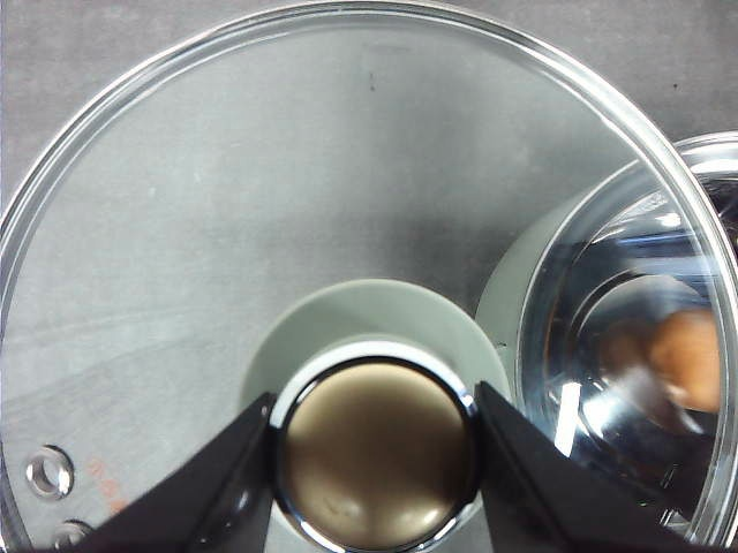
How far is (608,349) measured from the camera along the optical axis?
33.0 cm

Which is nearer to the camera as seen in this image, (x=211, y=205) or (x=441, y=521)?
(x=441, y=521)

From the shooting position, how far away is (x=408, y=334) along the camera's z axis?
0.12m

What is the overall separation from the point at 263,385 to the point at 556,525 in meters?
0.07

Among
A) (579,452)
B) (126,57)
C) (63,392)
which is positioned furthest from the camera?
(126,57)

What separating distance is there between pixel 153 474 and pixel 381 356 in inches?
13.55

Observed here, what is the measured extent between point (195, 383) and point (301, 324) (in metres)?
0.30

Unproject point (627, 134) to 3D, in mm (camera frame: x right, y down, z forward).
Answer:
(76, -44, 164)

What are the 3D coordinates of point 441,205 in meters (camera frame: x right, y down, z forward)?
(0.044, -0.054, 0.405)

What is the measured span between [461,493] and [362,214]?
0.32 meters

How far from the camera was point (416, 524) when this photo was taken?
0.11 m

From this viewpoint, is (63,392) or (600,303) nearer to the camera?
(600,303)

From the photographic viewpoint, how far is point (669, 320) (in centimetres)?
31.7

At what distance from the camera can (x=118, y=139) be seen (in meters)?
0.42

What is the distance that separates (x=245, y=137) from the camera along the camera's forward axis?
0.42 meters

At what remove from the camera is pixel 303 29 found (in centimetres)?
16.0

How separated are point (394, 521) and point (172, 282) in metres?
0.34

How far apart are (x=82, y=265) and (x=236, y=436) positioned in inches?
14.66

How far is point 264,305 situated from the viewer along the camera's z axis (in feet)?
1.31

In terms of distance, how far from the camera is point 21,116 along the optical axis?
1.408 ft

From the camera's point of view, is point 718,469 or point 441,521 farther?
point 718,469

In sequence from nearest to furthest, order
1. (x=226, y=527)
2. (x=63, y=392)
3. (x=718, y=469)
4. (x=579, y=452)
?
1. (x=226, y=527)
2. (x=718, y=469)
3. (x=579, y=452)
4. (x=63, y=392)

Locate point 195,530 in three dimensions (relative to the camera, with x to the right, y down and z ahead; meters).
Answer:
(-0.027, 0.037, 0.076)
